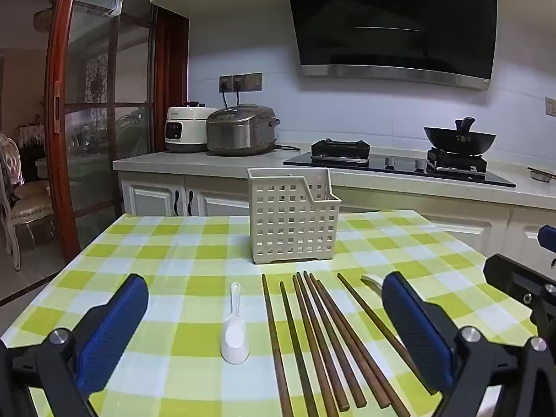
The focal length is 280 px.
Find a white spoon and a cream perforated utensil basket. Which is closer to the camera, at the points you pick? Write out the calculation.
White spoon: at (233, 335), depth ~ 27.5 cm
Cream perforated utensil basket: at (292, 216), depth ~ 45.0 cm
Comparison: 27.5 < 45.0
Closer to the camera: white spoon
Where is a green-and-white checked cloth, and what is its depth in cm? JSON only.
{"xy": [175, 257], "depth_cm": 48.1}
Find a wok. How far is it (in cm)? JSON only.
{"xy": [460, 138], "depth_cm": 78.3}
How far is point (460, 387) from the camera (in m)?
0.045
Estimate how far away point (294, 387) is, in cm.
22.3
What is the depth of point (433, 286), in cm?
37.4
